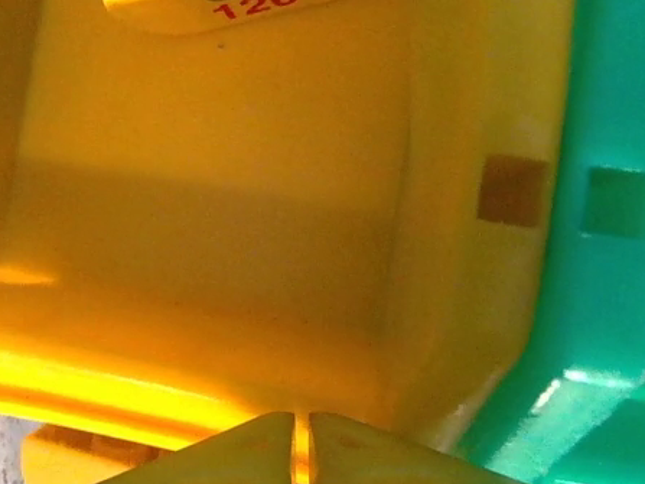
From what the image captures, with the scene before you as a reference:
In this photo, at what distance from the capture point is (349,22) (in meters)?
0.135

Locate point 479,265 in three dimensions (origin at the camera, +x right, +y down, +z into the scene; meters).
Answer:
(0.018, 0.003, 0.065)

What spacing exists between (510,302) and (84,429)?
87 mm

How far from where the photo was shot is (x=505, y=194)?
6.3cm

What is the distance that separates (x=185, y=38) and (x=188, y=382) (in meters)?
0.085

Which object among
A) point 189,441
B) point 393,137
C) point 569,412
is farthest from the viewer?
point 393,137

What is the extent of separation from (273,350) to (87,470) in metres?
0.046

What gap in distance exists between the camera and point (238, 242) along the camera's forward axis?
5.41 inches

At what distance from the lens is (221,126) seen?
13.8 centimetres

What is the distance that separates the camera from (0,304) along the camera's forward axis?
0.113m

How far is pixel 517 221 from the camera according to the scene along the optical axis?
6.3 cm

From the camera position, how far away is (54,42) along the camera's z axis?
0.140m

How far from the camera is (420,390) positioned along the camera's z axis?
8.0 centimetres

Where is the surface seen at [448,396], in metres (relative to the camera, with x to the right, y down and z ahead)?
(0.016, 0.020, 0.074)

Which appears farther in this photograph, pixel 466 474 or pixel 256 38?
pixel 256 38

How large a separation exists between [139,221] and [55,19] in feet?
0.186
